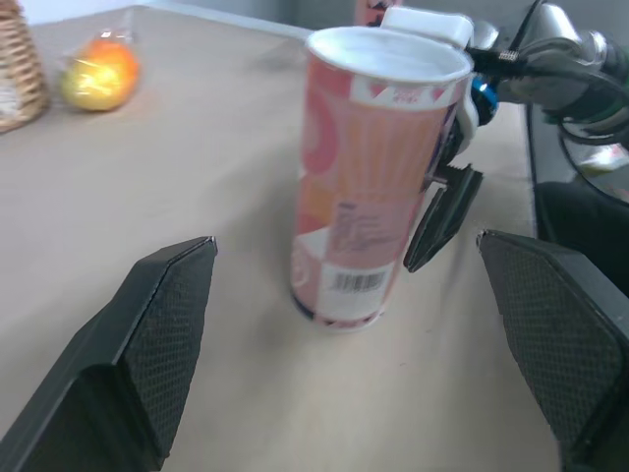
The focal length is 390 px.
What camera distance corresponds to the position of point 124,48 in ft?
1.378

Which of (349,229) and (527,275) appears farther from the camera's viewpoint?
(349,229)

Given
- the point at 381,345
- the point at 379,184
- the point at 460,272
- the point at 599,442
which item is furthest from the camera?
the point at 460,272

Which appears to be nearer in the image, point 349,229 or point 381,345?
point 349,229

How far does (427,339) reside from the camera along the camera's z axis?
21.9cm

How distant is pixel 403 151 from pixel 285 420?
12.9 cm

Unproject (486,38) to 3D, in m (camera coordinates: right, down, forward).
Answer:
(0.121, -0.140, 0.271)

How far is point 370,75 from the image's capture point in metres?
0.134

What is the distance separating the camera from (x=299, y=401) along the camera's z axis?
0.184 metres

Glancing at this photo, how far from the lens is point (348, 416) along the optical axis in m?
0.180

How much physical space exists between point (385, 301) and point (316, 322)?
42 mm

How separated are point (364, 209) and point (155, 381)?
118 mm

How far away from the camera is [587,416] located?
0.199 ft

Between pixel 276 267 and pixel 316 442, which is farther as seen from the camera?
pixel 276 267

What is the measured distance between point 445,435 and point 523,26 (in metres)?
0.290

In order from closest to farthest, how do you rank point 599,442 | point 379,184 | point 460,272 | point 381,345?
1. point 599,442
2. point 379,184
3. point 381,345
4. point 460,272

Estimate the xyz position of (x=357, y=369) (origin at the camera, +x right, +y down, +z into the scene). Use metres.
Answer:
(0.022, 0.069, 0.200)

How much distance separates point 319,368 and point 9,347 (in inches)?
6.24

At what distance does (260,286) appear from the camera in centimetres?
23.9

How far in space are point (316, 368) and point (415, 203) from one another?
0.097 meters

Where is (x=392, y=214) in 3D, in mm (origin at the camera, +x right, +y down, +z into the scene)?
(34, -9, 171)

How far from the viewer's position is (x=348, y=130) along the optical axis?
0.148 m

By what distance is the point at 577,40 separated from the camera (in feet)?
0.882
